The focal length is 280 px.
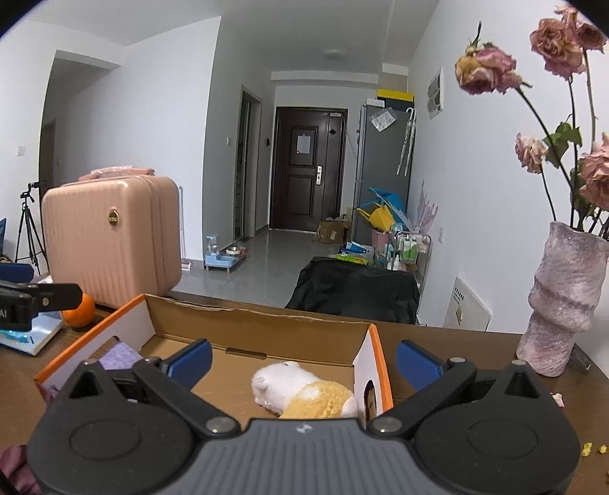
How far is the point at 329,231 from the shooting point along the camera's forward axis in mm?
4147

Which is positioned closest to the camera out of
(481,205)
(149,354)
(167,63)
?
(149,354)

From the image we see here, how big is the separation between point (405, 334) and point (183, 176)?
104.92 inches

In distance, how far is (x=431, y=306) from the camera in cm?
163.5

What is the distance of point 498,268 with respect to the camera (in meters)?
0.883

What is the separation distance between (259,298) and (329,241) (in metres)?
2.069

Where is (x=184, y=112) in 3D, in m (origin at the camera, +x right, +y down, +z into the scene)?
(-1.184, -1.590, 2.254)

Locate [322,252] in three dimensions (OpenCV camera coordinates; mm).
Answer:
(226, -297, 3711)

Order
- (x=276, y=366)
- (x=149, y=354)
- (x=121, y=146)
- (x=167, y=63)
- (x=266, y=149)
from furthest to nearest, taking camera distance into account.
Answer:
(x=266, y=149) > (x=121, y=146) > (x=167, y=63) > (x=149, y=354) > (x=276, y=366)

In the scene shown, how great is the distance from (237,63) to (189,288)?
2576mm

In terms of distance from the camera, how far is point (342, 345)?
0.358 metres

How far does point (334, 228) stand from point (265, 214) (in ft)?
3.934

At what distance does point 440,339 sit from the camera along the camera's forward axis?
0.443 m

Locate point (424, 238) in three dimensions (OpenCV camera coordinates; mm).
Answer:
(791, -242, 1756)

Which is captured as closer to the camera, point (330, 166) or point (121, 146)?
point (121, 146)

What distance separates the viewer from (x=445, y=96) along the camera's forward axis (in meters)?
1.425

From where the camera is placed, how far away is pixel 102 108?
229.6 centimetres

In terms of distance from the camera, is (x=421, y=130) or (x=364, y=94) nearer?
(x=421, y=130)

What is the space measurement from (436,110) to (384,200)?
3.143 feet

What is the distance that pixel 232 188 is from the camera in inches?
126.84

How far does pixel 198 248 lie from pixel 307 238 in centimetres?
200.2

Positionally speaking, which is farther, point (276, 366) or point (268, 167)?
point (268, 167)

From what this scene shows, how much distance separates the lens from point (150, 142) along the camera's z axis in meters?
2.391
